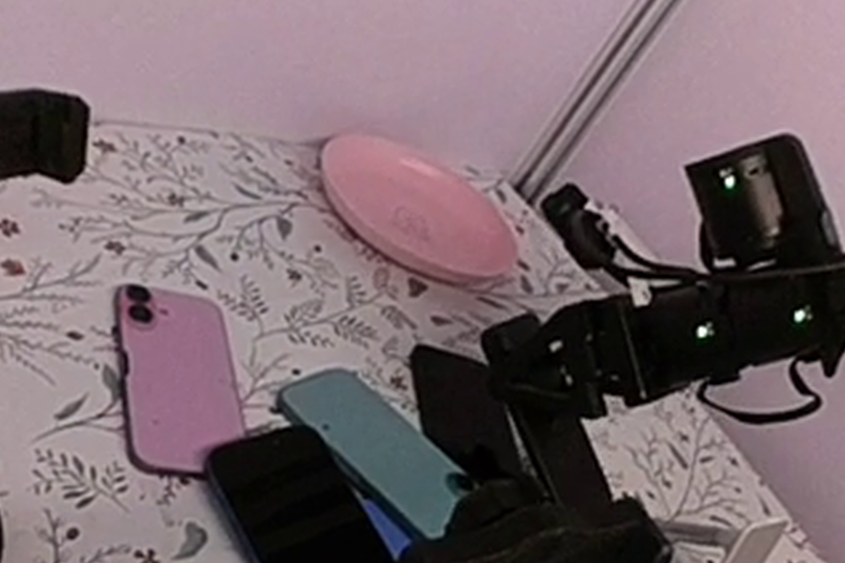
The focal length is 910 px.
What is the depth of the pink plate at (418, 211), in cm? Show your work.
True size ≈ 19.5 cm
Opposite edges: (321, 159), (514, 266)
Apparent size = √((514 - 321)² + (266 - 159)²) = 221 px
Depth = focal length · true size / apparent size = 910 · 19.5 / 221 = 80.3 cm
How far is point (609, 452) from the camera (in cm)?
70.7
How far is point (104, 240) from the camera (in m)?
0.561
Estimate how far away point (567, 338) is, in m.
0.513
